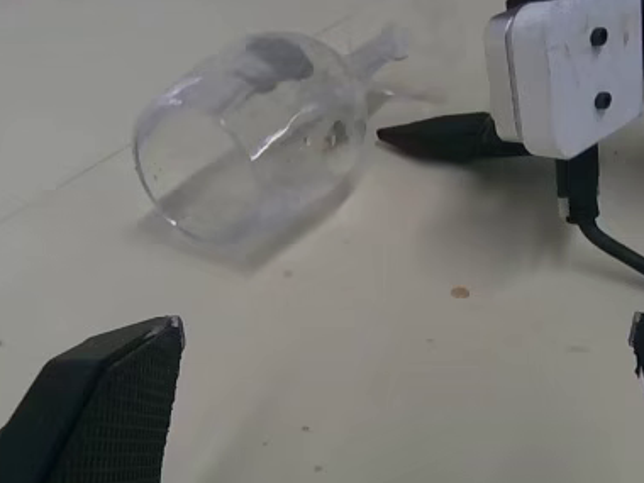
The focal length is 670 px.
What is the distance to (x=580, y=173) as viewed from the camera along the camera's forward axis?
0.232 metres

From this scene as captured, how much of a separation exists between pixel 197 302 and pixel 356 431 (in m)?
0.078

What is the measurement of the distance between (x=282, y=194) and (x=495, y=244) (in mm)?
89

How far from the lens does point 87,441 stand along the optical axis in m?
0.070

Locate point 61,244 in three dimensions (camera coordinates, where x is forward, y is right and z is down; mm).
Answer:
(264, -101, 2)

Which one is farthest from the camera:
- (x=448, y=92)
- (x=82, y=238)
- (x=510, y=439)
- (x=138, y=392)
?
(x=448, y=92)

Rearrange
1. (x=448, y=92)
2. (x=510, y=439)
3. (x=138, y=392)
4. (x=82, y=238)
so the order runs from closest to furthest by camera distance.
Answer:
1. (x=138, y=392)
2. (x=510, y=439)
3. (x=82, y=238)
4. (x=448, y=92)

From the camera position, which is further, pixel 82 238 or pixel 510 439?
pixel 82 238

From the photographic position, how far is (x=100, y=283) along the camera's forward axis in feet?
0.804

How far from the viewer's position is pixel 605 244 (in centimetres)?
23.6

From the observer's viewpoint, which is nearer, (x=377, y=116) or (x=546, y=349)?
(x=546, y=349)

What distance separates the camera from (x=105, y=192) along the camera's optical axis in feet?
0.963

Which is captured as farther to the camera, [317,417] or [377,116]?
[377,116]

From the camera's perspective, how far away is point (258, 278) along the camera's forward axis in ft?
0.806

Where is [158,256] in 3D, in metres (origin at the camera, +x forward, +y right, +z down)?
(0.258, -0.062, 0.006)

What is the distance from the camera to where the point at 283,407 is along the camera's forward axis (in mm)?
198

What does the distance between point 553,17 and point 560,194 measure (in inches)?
2.73

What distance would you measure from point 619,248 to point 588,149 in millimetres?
37

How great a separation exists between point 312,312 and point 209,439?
0.198ft

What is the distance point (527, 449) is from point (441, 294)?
0.227ft

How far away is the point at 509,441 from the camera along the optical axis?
186 millimetres

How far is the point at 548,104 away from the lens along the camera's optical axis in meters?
0.205

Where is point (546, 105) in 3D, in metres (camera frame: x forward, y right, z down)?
(0.206, 0.070, -0.042)
